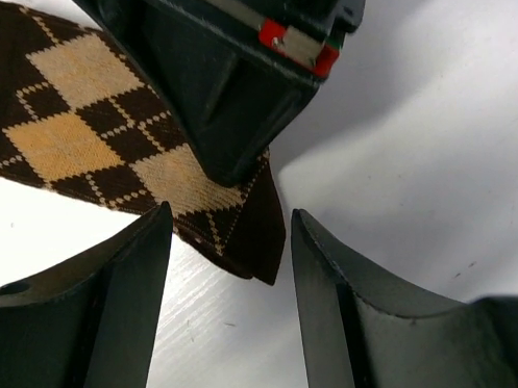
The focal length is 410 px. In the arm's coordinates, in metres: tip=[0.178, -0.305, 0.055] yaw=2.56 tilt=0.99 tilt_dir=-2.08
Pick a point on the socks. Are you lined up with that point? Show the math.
Socks: pixel (72, 114)
Where the gripper would land, going straight down: (243, 215)
Gap right in the picture ~ -0.079 m
Gap up in the picture ~ 0.046 m
Picture right, in the arm's axes = (cos(yaw), sin(yaw)) = (cos(2.56), sin(2.56)) = (-0.836, 0.549)
Picture up, in the arm's axes = (-sin(yaw), cos(yaw)) = (-0.549, -0.836)
Move = gap right * picture right + gap up * picture up = -0.079 * (-0.836, 0.549) + 0.046 * (-0.549, -0.836) = (0.041, -0.082) m
New position = tip + move = (0.178, -0.305) + (0.041, -0.082) = (0.219, -0.387) m
Distance to move = sqrt(0.041**2 + (-0.082)**2) = 0.092 m
Lined up (within 0.02 m)? 0.092 >= 0.02, so no
